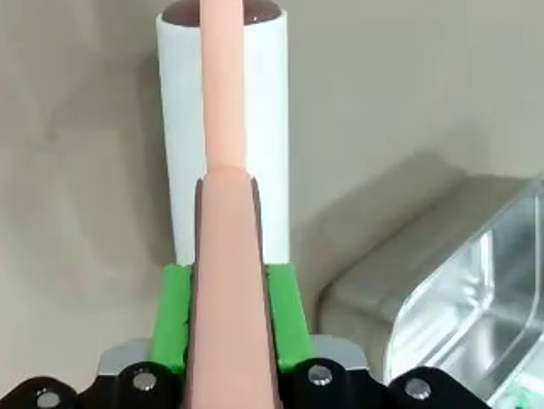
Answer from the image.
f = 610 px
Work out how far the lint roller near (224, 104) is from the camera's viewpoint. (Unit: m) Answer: 0.157 metres.
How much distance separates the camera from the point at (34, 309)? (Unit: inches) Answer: 8.6 inches.
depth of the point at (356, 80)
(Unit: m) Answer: 0.310 metres.
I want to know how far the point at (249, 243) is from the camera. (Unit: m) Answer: 0.136 metres.
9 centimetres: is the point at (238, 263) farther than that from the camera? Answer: Yes.
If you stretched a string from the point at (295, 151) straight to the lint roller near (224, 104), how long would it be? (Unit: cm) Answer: 13.5 centimetres.
